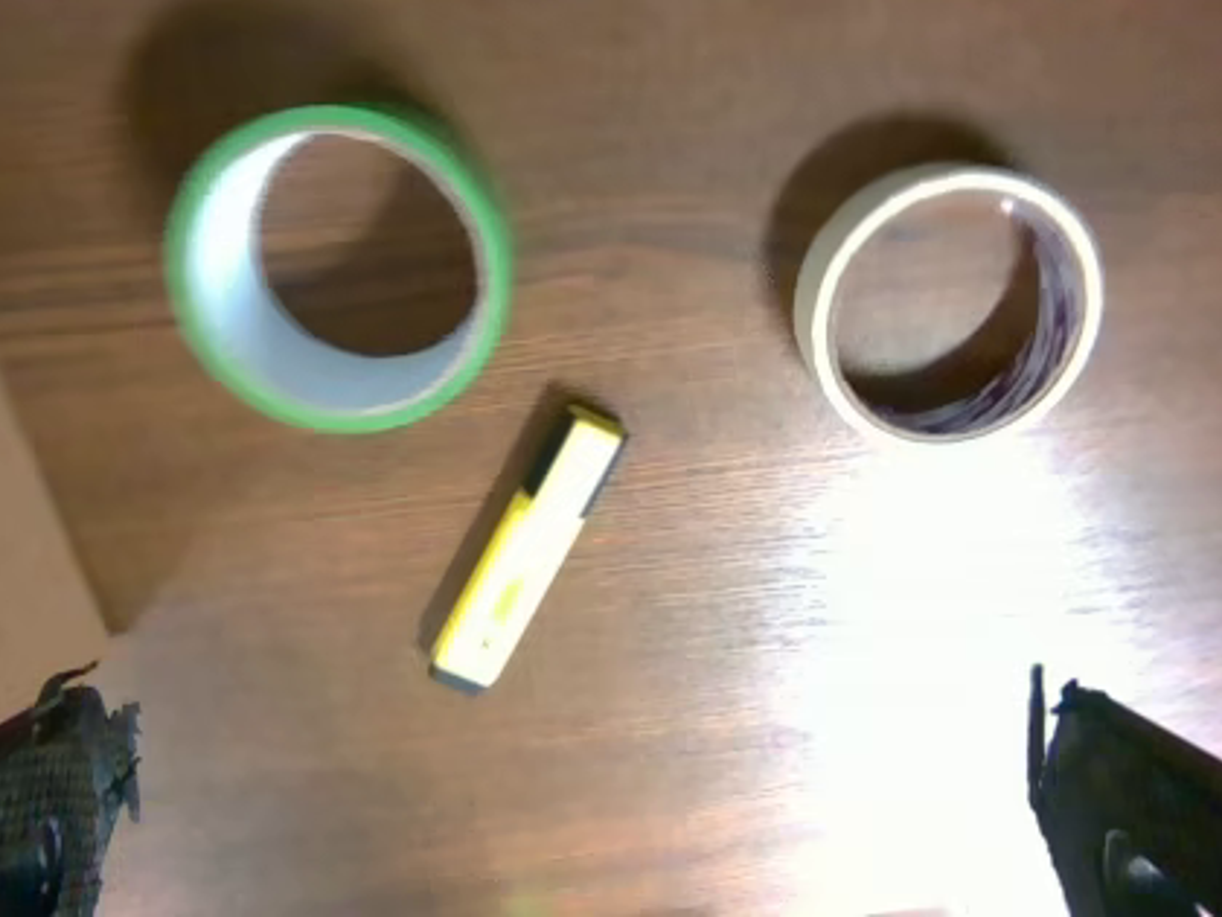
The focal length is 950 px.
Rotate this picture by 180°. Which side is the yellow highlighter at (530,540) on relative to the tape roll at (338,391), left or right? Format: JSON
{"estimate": "left"}
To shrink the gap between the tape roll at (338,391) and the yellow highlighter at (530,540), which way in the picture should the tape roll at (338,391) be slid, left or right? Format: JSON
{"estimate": "right"}
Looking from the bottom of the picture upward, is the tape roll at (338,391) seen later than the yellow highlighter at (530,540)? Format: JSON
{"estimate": "yes"}
